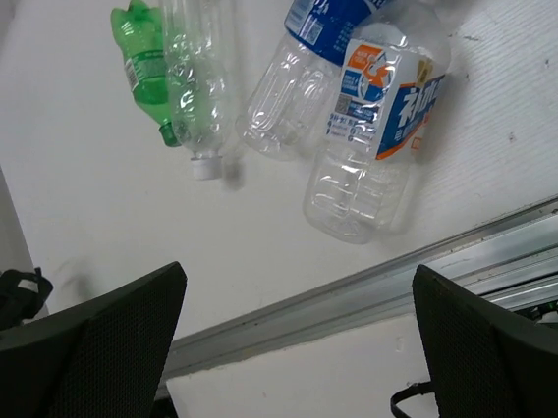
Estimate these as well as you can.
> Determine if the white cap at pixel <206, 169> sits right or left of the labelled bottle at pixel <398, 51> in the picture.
left
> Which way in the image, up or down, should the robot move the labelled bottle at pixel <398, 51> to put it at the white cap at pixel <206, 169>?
down
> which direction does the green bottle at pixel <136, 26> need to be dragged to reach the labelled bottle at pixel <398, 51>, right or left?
right
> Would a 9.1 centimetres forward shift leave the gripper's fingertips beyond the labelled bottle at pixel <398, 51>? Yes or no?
no
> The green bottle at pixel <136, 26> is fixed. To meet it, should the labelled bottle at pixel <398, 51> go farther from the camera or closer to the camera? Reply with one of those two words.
farther
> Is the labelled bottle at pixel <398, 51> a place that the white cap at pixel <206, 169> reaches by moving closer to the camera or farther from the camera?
closer
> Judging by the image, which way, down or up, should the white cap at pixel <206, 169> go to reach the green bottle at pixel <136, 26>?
up
